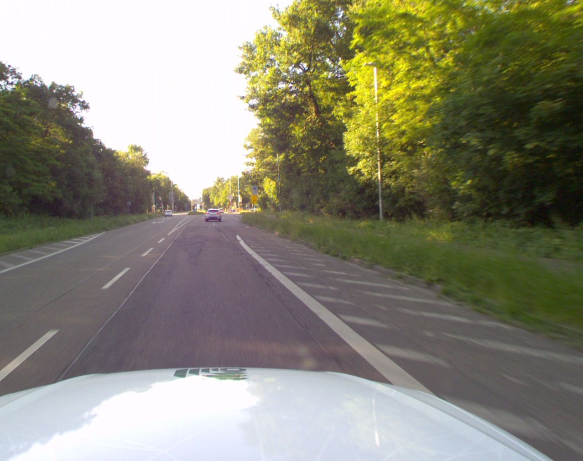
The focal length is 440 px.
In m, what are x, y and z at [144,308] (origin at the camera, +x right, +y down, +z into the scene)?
(-2.32, 1.21, 6.70)

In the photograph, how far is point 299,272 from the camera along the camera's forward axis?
437 inches

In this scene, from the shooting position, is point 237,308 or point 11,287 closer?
point 237,308

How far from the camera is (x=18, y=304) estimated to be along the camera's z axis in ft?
22.7

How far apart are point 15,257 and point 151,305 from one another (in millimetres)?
12351

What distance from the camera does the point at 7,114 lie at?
110ft

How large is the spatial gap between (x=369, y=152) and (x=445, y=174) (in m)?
6.30

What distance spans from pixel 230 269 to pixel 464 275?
532 centimetres

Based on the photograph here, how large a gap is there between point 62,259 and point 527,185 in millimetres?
14877

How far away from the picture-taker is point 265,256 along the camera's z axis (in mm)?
14782

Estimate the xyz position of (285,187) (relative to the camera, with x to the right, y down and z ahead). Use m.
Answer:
(-1.20, -5.25, 55.75)

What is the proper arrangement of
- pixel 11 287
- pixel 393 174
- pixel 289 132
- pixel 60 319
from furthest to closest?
pixel 289 132, pixel 393 174, pixel 11 287, pixel 60 319

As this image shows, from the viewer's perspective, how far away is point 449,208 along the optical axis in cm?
1934

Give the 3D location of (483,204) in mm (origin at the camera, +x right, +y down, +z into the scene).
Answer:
(6607, -967, 17538)

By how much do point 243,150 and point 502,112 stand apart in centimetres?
6040

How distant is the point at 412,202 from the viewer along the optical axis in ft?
77.5

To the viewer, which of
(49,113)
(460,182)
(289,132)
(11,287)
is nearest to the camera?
(11,287)

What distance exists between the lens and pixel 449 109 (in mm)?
13043

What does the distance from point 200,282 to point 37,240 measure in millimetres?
16561

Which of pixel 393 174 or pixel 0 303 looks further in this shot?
pixel 393 174

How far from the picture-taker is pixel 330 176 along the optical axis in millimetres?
33401

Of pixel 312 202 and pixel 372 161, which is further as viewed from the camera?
pixel 312 202

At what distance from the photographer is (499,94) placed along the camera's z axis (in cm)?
1302
